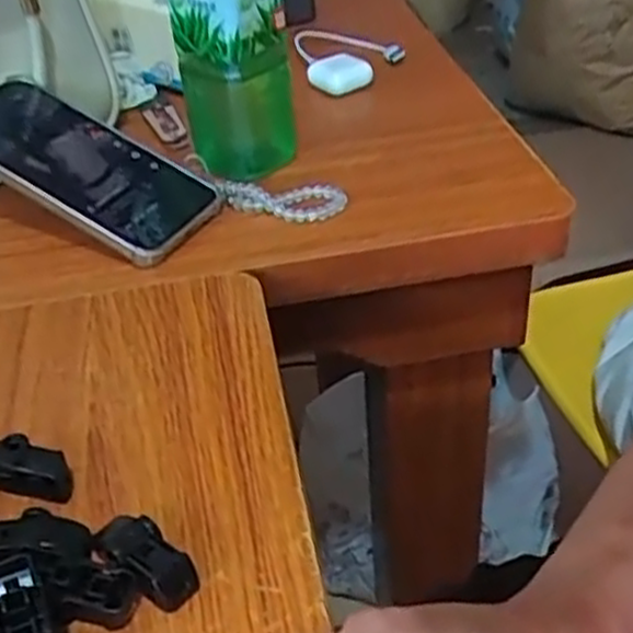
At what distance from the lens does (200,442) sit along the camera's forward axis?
1.244 feet

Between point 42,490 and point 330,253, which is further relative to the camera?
point 330,253

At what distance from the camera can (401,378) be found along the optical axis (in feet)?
1.965

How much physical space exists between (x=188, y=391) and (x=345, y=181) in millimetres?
208

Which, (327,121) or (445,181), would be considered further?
(327,121)

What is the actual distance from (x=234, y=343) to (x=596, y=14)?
1413 millimetres

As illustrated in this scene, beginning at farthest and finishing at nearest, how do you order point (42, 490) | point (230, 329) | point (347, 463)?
1. point (347, 463)
2. point (230, 329)
3. point (42, 490)

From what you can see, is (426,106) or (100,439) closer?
(100,439)

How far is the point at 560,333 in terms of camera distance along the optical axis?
0.907 meters

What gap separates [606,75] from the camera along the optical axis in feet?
5.343

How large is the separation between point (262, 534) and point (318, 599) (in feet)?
0.121

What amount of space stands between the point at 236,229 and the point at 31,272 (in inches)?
4.84

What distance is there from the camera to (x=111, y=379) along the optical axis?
16.30 inches

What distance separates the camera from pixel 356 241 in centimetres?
49.9

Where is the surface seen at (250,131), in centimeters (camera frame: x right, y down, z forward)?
(-4.4, -12.2, 55.9)

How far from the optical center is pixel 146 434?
0.387m

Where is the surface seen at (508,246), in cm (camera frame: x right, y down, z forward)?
(11.7, -4.2, 51.2)

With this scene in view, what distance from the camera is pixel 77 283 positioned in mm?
485

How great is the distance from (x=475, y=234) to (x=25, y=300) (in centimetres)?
26.2

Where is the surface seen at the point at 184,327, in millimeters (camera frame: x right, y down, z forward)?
(-69, 6, 442)

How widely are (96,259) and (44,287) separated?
3.6 cm

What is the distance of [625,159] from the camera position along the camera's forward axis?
1697 mm

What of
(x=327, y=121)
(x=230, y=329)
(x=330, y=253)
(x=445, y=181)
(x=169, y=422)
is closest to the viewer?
(x=169, y=422)
